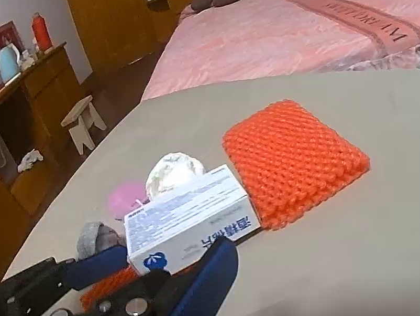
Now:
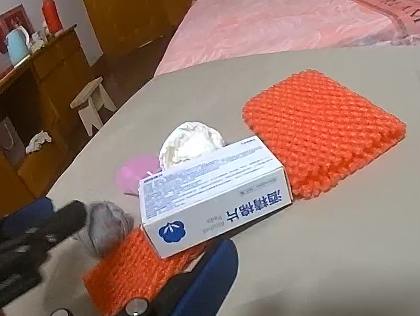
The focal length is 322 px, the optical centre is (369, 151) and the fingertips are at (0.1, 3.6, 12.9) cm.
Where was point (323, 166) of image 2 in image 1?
[290, 200]
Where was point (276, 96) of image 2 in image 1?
[252, 127]
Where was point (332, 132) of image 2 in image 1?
[300, 165]
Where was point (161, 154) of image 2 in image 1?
[147, 183]
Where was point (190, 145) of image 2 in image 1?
[174, 176]
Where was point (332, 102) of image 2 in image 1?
[302, 134]
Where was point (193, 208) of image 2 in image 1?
[171, 240]
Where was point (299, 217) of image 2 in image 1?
[269, 245]
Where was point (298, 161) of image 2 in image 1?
[267, 194]
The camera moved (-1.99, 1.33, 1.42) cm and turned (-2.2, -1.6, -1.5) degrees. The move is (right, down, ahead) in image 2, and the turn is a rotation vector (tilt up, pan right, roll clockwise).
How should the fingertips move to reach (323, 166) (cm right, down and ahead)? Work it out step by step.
Match in image 1: (290, 200)
Lens distortion: too large to triangulate
Depth: about 22.3 cm
Right of the camera = (x - centre x) * depth / focal length = (323 - 369) * 22.3 / 322 = -3.2 cm
Down from the camera = (y - centre y) * depth / focal length = (166 - 151) * 22.3 / 322 = 1.0 cm
Offset = (right, down, depth) - fingertips = (-3.2, 1.0, 22.3) - (0.1, 3.6, 12.9) = (-3.3, -2.6, 9.4) cm
Between the fingers? no
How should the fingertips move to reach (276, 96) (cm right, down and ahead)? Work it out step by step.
Match in image 1: (252, 127)
Lens distortion: small
Without the rotation = (252, 127) rotated by (2.2, 1.6, 1.5) degrees = (262, 112)
Parallax in y = 112 - 96 = 16 px
Pixels from centre = 112 - 151 = -39 px
Depth = (focal length * move down - pixels from centre * move ahead) / parallax = (322 * 1.33 - (-39) * 1.42) / 16 = (428.26 - (-55.38)) / 16 = 483.64 / 16 = 30.2 cm
Right of the camera: about -9.2 cm
Down from the camera: about -5.3 cm
Offset = (right, down, depth) - fingertips = (-9.2, -5.3, 30.2) - (0.1, 3.6, 12.9) = (-9.3, -8.9, 17.3) cm
Between the fingers? no
